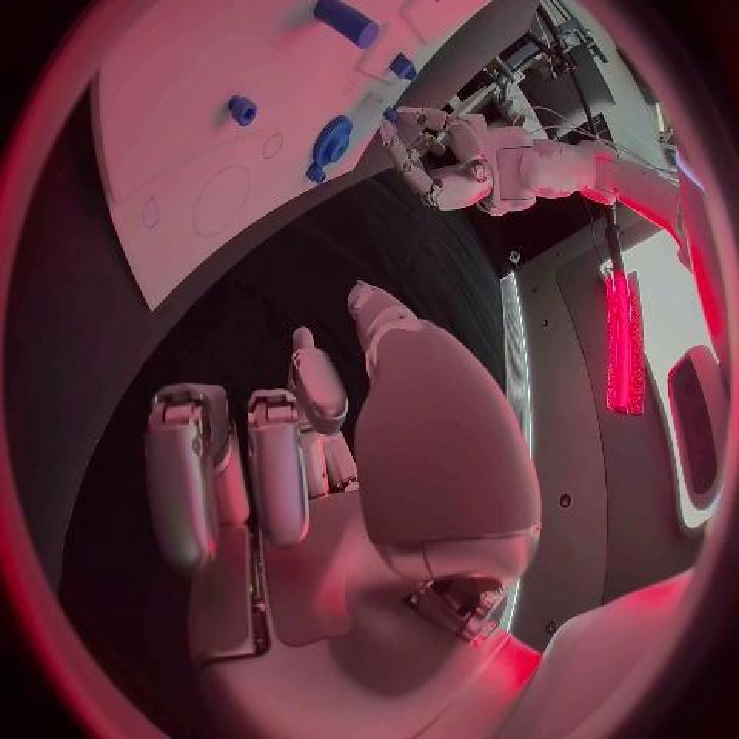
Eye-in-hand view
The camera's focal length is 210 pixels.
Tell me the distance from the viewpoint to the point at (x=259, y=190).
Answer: 17.7 cm
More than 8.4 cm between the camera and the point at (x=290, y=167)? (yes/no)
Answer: yes
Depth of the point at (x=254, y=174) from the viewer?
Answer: 15.3 cm
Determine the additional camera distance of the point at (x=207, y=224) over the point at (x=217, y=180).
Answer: 2.5 cm
